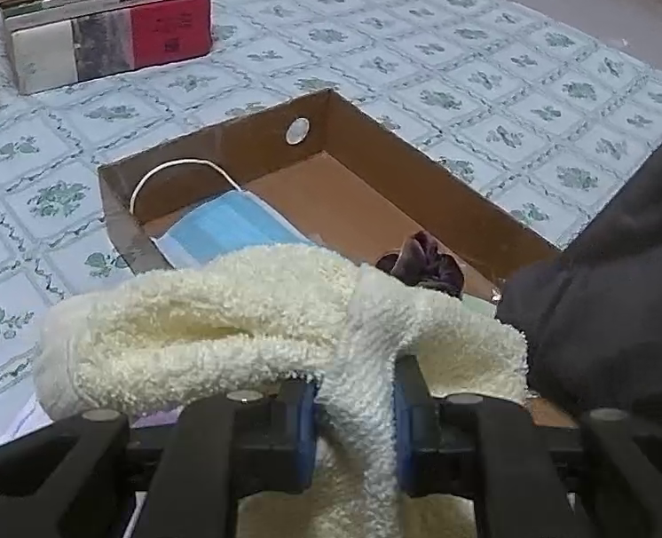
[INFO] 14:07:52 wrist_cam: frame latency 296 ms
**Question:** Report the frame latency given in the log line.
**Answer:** 296 ms

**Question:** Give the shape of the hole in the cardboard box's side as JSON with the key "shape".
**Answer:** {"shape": "round"}

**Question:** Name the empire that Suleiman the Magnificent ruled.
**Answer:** The Ottoman Empire

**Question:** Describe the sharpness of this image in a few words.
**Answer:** Slightly soft and grainy

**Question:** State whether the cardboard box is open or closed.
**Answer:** Open

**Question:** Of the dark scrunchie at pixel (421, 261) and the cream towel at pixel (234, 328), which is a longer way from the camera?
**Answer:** the dark scrunchie

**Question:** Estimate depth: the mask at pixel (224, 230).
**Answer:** 47 cm

